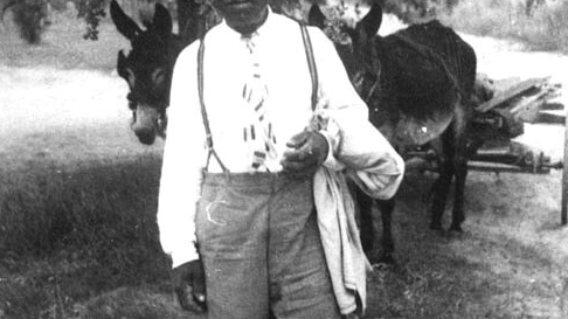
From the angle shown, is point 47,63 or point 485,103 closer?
point 485,103

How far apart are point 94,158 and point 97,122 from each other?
2817mm

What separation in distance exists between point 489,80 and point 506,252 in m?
2.04

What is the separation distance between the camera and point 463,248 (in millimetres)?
6585

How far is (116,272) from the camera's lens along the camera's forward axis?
5585mm

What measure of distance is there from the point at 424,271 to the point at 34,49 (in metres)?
17.9

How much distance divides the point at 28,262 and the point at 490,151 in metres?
3.87

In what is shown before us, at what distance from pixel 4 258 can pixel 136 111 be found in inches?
60.4

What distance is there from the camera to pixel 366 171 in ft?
9.17

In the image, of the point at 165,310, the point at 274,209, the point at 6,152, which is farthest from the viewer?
the point at 6,152

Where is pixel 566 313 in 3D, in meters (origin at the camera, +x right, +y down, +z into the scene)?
(1.72, 0.94, 5.19)

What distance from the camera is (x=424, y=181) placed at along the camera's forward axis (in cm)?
853

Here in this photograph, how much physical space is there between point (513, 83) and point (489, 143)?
148 centimetres

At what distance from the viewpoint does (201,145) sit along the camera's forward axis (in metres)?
2.79

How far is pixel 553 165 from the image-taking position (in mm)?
6856

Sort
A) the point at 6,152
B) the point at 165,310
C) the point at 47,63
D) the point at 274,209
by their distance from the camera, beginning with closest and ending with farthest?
the point at 274,209, the point at 165,310, the point at 6,152, the point at 47,63

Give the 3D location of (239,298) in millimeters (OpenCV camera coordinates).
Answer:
(-150, 463, 2785)

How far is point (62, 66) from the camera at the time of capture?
19.0m

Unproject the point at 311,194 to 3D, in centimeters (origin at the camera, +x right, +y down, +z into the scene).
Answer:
(9, 12, 282)

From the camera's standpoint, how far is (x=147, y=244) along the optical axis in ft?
19.3

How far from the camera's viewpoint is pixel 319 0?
26.4 feet

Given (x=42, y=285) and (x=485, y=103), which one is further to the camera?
(x=485, y=103)

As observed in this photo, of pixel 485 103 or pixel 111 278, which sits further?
pixel 485 103
